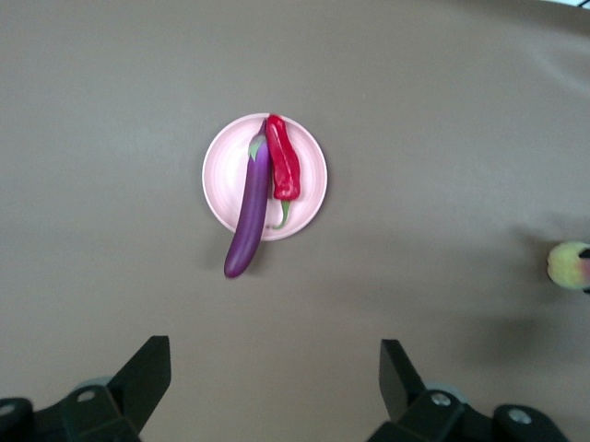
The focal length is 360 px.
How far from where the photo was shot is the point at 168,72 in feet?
1.890

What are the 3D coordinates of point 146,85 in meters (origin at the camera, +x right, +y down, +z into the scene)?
(-0.247, -0.228, 0.578)

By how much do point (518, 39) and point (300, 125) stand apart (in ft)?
1.269

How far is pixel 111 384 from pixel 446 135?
601 millimetres

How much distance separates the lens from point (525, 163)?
598mm

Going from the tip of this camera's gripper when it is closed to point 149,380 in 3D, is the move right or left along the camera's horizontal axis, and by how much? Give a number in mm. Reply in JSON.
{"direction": "left", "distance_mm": 44}

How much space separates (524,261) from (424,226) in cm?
18.8

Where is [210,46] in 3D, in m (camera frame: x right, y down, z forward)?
(-0.141, -0.288, 0.573)

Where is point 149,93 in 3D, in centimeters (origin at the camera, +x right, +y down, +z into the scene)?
(-24.1, -21.5, 57.9)

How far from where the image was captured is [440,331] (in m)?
0.623

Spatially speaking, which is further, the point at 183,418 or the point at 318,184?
the point at 183,418

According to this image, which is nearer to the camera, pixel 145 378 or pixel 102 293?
pixel 145 378

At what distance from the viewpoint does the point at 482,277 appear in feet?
2.020

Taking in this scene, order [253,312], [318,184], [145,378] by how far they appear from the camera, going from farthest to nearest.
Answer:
[253,312] → [318,184] → [145,378]

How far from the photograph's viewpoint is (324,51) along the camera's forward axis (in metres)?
0.576

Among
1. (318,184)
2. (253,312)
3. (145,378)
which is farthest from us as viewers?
(253,312)

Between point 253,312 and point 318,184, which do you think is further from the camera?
point 253,312

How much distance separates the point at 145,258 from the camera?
605 mm

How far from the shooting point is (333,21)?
57.2 centimetres

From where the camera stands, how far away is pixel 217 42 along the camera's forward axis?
57.3 cm

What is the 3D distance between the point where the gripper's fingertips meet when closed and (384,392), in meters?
0.050

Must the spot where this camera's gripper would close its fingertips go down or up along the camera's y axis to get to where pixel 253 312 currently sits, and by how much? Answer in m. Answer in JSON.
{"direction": "down", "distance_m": 0.089}

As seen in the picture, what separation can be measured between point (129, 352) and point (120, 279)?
13.0 centimetres

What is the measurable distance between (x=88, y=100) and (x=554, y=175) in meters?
0.787

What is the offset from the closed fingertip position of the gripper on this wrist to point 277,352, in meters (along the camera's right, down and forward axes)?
(-0.026, 0.160, 0.459)

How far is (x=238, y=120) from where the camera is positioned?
559 mm

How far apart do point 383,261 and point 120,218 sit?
17.79 inches
